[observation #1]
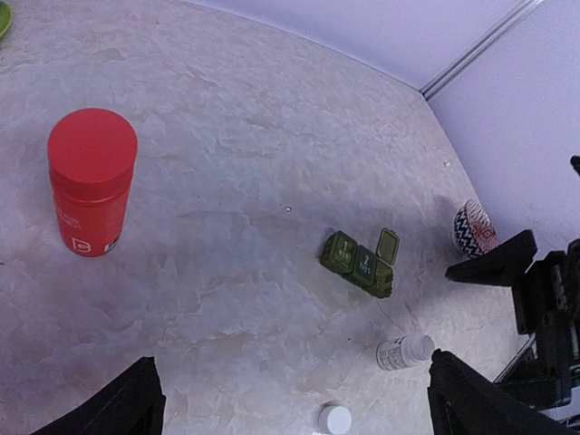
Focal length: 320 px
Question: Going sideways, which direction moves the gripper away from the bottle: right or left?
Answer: Left

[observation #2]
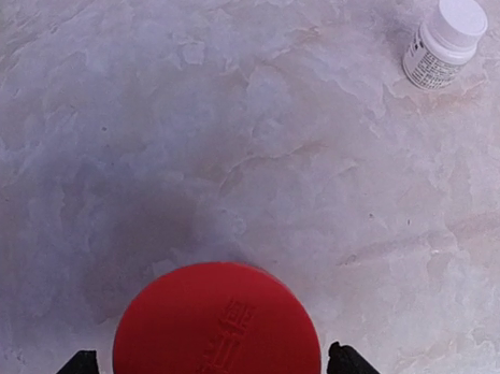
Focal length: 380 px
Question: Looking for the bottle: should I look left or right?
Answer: Right

